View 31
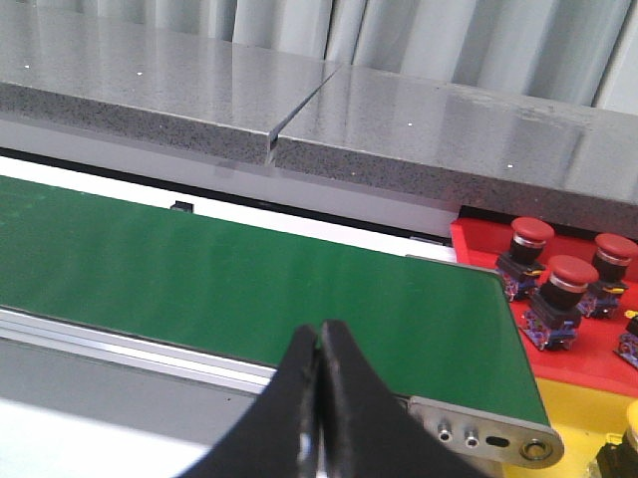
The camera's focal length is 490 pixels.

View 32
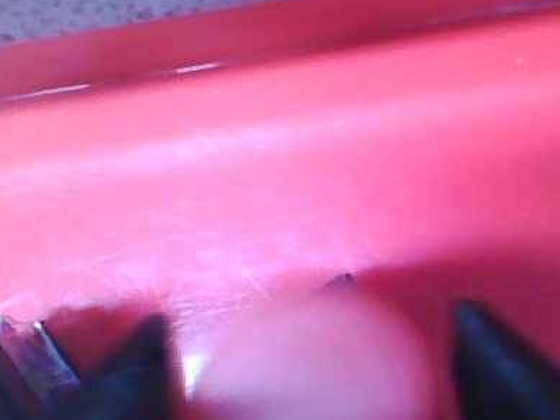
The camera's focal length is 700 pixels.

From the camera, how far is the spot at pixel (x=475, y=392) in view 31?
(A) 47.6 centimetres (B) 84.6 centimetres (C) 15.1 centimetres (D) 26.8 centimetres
D
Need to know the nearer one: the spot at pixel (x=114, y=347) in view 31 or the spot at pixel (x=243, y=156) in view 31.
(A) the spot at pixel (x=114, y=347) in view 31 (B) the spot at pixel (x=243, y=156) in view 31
A
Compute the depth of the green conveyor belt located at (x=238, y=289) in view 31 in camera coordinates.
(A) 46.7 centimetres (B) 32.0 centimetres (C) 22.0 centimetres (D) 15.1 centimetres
B
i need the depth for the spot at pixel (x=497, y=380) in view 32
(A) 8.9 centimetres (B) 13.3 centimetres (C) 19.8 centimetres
A
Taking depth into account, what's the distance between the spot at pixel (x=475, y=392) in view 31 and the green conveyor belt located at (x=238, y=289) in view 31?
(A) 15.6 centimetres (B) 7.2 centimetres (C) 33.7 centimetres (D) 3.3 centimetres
A
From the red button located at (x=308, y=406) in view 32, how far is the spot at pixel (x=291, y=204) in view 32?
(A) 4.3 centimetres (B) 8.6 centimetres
B
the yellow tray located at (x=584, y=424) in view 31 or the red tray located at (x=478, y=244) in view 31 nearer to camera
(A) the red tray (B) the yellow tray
B
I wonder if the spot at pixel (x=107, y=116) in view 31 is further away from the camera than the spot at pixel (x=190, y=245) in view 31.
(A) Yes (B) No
A
